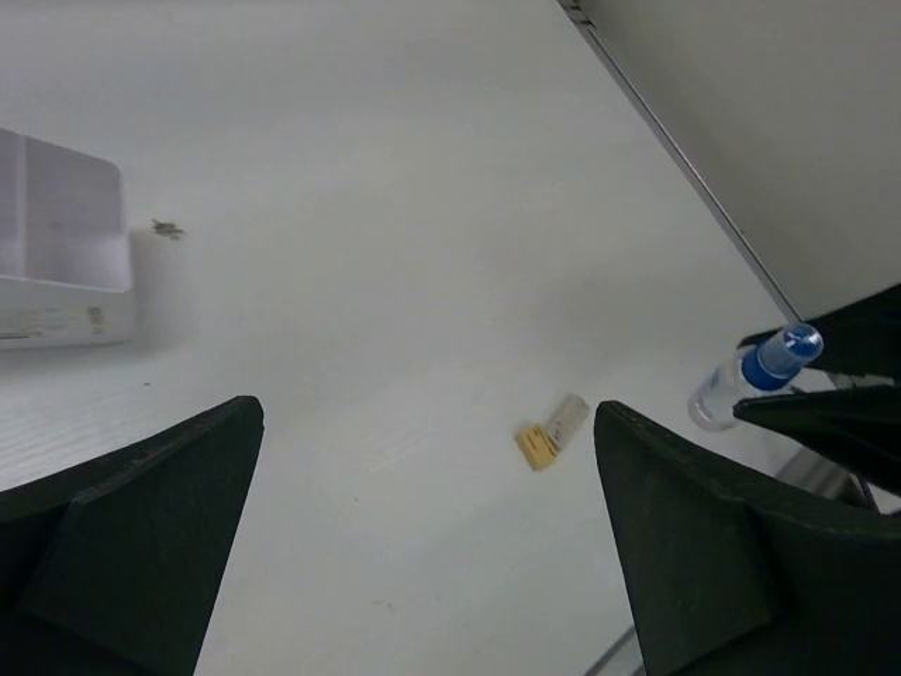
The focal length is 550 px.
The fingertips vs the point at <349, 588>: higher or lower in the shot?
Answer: Higher.
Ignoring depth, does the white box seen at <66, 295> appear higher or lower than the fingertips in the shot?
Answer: Higher.
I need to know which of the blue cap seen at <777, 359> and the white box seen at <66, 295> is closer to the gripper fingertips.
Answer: The blue cap.
